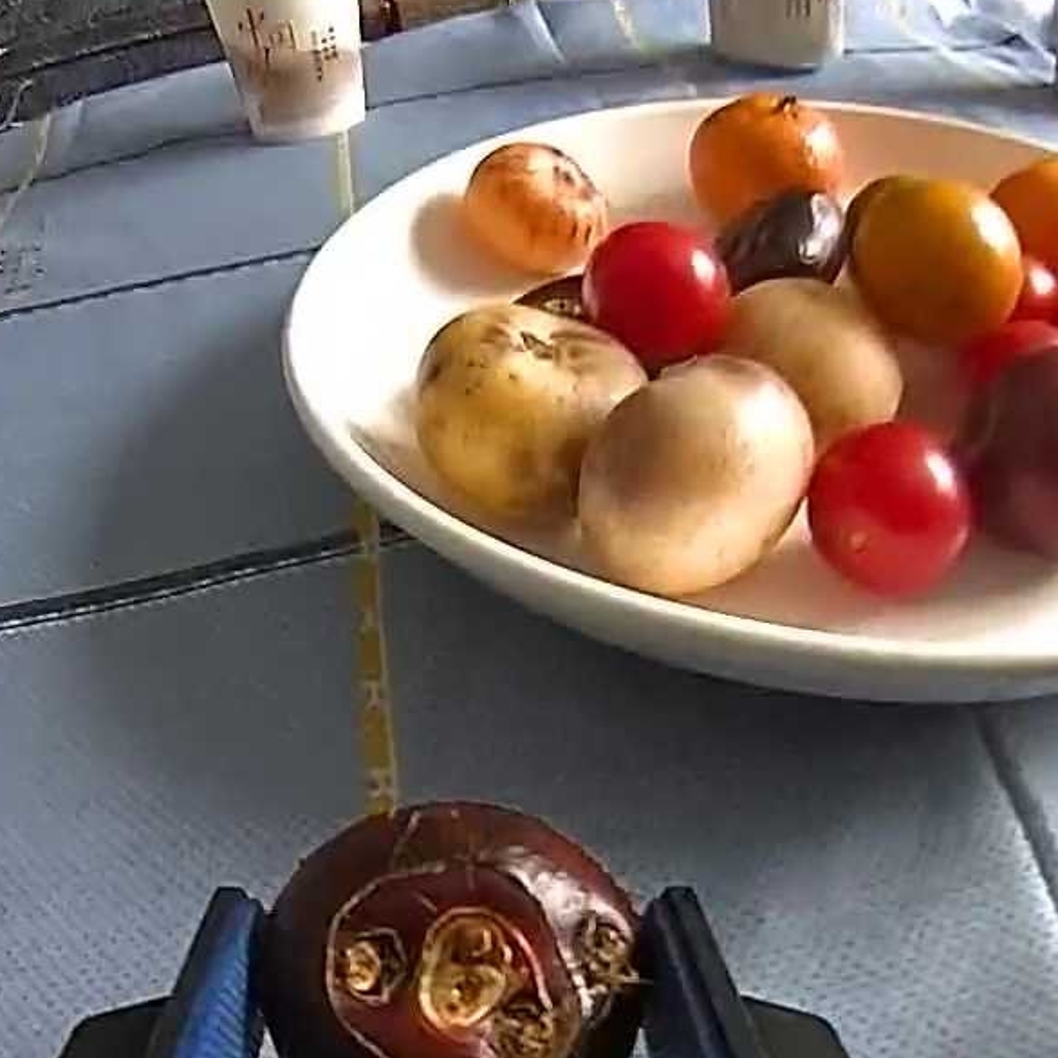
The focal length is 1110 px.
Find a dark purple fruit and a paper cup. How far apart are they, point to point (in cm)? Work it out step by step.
Dark purple fruit: pixel (450, 959), depth ≈ 10.7 cm
Paper cup: pixel (280, 6), depth ≈ 40.6 cm
Offset across the image ≈ 30.6 cm
Depth offset = 40.6 − 10.7 = 29.9 cm
Total distance = √(offset across the image² + depth offset²) = √(30.6² + 29.9²) = 42.8 cm
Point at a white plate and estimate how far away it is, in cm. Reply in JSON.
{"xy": [351, 316], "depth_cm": 25.5}
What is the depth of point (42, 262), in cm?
39.3
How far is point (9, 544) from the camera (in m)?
0.258
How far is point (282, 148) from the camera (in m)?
0.449
